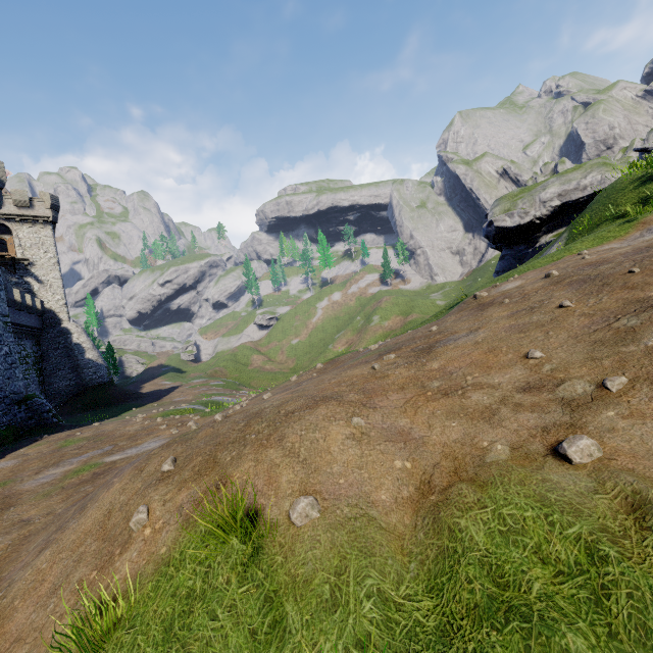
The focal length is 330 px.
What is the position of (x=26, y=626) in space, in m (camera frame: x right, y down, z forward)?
(-3.29, 3.29, 3.58)

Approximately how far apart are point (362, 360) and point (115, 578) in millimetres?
6027

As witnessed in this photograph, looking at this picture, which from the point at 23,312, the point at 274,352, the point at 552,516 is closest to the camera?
the point at 552,516

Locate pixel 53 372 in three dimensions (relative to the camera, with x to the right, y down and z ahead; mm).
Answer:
(-30146, 5128, 36062)

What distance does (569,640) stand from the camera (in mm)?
1963

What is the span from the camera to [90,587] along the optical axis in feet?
11.8

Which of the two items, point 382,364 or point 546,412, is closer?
point 546,412

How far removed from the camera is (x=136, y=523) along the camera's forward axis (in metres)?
3.85

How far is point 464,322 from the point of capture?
317 inches

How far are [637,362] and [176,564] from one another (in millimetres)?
5622

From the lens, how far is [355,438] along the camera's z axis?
161 inches

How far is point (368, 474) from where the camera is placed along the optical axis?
367 cm

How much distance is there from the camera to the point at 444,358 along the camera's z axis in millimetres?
6086

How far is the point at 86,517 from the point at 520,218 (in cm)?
3071

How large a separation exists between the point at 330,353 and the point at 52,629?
6244 centimetres

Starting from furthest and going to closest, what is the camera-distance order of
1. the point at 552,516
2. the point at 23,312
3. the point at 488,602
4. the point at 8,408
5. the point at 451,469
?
the point at 23,312 → the point at 8,408 → the point at 451,469 → the point at 552,516 → the point at 488,602

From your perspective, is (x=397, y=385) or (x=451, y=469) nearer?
(x=451, y=469)

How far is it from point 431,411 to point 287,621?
9.30 feet

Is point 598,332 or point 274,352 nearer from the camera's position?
point 598,332

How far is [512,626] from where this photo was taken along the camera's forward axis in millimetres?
2189

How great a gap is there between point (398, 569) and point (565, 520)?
142 centimetres

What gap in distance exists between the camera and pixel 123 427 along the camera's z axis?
1555 cm

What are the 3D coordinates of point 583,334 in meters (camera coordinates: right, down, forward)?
(3.90, 0.12, 4.96)
